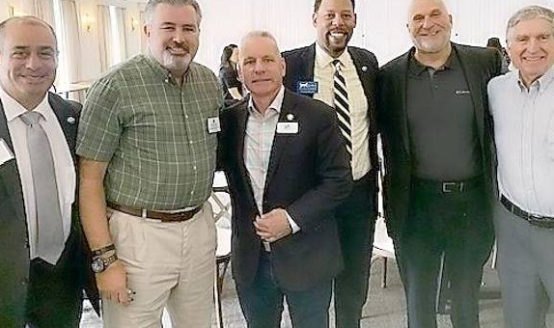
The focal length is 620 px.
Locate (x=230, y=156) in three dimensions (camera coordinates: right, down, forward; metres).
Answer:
(-0.16, -0.02, 2.08)

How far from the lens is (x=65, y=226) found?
1.86 metres

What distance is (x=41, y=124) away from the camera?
5.90 feet

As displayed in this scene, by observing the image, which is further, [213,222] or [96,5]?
[96,5]

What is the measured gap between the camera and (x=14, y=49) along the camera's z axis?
67.8 inches

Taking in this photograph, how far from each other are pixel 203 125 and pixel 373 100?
76cm

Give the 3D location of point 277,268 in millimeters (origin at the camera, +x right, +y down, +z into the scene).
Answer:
(2, 347, 2051)

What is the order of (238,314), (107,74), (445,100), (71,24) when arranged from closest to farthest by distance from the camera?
1. (107,74)
2. (445,100)
3. (238,314)
4. (71,24)

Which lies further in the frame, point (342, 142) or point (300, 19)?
point (300, 19)

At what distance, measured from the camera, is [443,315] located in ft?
11.0

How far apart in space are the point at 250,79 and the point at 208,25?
21.3ft

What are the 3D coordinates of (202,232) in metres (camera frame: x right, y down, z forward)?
(-0.24, 0.22, 2.04)

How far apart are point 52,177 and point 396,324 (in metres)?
2.12

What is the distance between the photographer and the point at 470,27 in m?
8.12

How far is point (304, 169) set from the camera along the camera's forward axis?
2.01 metres

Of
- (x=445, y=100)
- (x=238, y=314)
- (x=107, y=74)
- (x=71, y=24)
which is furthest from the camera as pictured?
(x=71, y=24)

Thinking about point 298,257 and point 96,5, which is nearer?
point 298,257

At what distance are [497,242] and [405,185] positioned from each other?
1.28 feet

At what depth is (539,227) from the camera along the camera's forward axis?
1.97m

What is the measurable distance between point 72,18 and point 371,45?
473 centimetres

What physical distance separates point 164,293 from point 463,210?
1130mm

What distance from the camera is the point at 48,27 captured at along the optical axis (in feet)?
5.89

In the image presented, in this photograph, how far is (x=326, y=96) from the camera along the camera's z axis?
2360 mm
